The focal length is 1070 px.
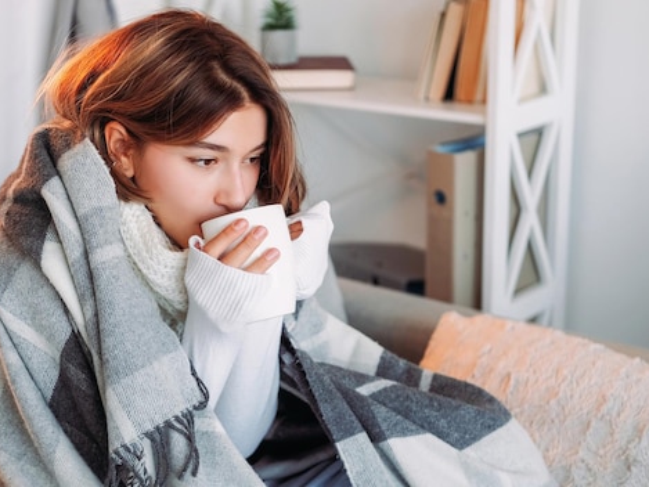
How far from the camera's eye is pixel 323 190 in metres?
2.30

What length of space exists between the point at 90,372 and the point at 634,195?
3.71ft

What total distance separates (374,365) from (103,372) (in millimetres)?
423

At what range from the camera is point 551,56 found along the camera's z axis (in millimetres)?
1772

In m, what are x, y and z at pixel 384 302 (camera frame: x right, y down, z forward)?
(0.09, 0.09, 1.58)

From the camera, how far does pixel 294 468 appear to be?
119cm

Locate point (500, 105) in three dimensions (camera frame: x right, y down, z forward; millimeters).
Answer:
(273, -214, 1679)

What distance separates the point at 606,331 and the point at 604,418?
732 millimetres

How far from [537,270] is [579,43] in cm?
40

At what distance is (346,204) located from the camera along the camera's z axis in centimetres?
233

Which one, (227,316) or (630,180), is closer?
(227,316)

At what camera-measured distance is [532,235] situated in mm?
1868

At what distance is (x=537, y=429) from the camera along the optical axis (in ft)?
4.32

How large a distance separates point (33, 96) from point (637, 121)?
38.8 inches

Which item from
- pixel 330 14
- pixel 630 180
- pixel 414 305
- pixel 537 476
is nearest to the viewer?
pixel 537 476

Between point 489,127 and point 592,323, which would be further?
point 592,323

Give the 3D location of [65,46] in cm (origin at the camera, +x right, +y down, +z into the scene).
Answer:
(-39, -29, 159)

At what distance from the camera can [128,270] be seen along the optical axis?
1042mm

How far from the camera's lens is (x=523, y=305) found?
73.8 inches

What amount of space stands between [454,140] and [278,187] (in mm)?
945

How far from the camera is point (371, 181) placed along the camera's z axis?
229 centimetres

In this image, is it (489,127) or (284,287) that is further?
(489,127)

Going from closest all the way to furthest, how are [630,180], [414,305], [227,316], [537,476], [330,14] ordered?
[227,316] → [537,476] → [414,305] → [630,180] → [330,14]
